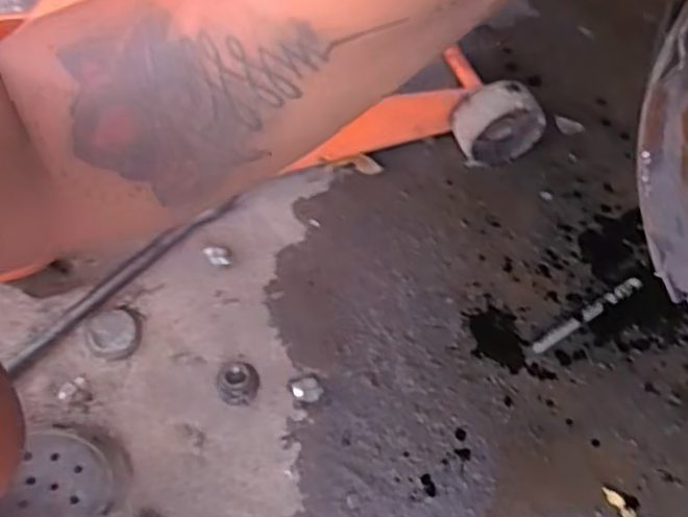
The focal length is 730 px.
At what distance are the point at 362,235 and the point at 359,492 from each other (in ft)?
0.902

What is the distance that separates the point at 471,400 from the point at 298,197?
0.962 ft

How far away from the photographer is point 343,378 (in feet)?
2.299

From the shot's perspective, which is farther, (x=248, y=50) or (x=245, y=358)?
(x=245, y=358)

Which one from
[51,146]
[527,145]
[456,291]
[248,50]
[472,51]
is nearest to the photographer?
[248,50]

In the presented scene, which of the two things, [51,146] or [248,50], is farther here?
[51,146]

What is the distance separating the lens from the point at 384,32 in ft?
0.680

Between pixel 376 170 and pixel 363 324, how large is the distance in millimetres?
197

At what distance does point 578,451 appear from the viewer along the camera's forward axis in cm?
67.9

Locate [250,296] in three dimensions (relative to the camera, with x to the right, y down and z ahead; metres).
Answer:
(-0.095, 0.039, 0.750)

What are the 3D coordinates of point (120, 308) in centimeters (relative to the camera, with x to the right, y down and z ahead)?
(-22.2, 4.9, 72.8)

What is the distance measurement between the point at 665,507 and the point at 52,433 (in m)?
0.536

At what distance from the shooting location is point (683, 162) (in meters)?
0.274

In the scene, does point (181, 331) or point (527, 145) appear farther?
point (527, 145)

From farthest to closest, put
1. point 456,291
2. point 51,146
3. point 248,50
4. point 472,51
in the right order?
point 472,51 → point 456,291 → point 51,146 → point 248,50

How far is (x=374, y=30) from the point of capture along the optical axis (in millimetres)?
207

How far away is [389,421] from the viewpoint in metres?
0.684

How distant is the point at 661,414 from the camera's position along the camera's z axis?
700mm

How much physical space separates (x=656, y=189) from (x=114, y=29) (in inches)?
8.06

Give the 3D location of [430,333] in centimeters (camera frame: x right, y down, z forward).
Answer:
(8.6, 7.5, 73.9)

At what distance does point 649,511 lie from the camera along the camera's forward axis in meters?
0.647

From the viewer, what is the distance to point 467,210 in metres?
0.821

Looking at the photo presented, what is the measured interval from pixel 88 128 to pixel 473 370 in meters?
0.542
